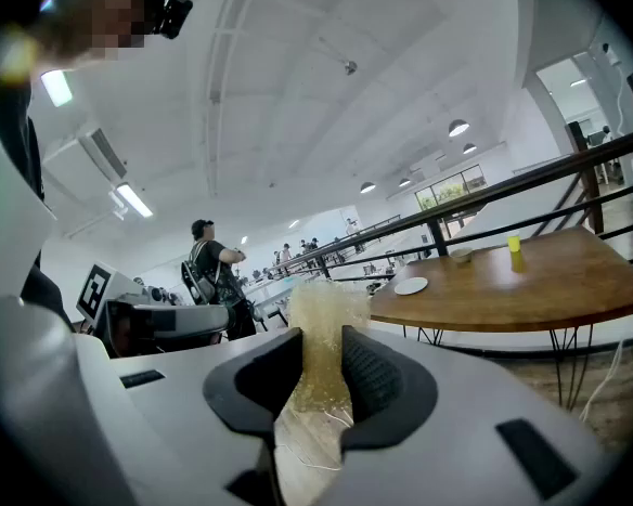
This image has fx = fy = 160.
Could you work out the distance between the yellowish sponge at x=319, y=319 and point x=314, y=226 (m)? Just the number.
5.52
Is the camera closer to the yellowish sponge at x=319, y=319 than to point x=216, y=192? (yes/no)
yes
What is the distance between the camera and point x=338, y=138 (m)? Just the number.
3.72
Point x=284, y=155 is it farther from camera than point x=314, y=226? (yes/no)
no
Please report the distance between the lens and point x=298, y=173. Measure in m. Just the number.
4.69
